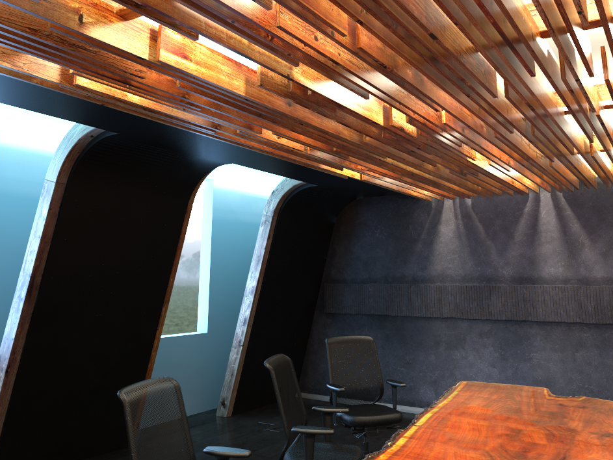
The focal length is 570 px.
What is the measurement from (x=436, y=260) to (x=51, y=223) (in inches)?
205

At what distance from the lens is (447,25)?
2730 millimetres

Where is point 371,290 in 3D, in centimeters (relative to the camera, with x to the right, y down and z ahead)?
(98, 90, 881)

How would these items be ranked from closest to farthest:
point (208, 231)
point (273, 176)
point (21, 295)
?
point (21, 295) < point (208, 231) < point (273, 176)

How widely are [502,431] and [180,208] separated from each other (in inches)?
155

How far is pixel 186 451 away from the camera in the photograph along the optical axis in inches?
140

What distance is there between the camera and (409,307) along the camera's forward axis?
846 centimetres

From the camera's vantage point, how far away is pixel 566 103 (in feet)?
11.8

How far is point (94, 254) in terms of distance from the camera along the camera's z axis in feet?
18.5

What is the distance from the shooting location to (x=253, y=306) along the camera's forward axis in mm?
7995

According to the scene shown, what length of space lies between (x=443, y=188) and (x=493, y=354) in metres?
2.38

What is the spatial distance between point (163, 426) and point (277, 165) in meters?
3.41

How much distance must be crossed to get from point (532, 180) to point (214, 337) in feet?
16.1

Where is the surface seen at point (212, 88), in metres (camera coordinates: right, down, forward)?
(-0.56, -0.84, 3.33)

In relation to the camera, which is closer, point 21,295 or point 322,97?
point 322,97

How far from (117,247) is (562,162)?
14.7 feet

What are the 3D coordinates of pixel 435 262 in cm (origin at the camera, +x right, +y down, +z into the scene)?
(185, 46, 831)

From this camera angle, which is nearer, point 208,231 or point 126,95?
point 126,95

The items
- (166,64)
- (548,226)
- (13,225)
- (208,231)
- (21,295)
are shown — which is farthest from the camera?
(208,231)

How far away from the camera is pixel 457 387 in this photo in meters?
5.61

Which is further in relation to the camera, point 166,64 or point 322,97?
point 322,97

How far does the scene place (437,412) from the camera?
15.0 ft

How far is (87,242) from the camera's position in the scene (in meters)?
5.54
